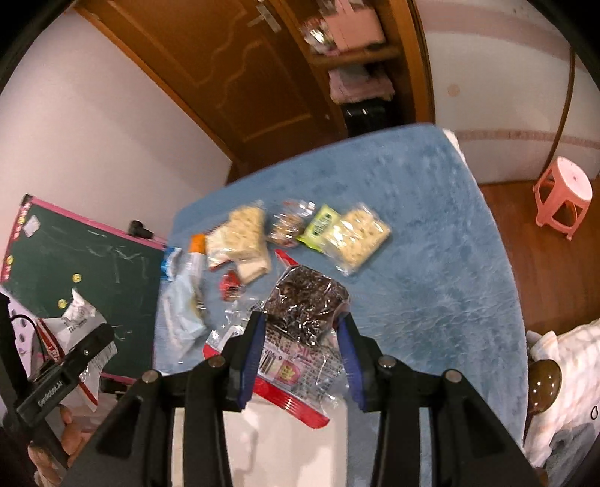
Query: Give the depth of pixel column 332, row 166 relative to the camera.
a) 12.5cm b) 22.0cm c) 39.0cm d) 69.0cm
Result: c)
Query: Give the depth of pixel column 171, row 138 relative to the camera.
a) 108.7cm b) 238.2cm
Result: a)
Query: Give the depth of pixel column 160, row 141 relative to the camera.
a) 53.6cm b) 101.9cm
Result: b)
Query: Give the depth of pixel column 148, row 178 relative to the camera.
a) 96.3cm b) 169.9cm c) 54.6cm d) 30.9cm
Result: a)
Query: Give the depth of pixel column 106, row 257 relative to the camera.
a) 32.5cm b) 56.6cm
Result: b)
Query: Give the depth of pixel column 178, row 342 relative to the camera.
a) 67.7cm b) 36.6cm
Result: b)
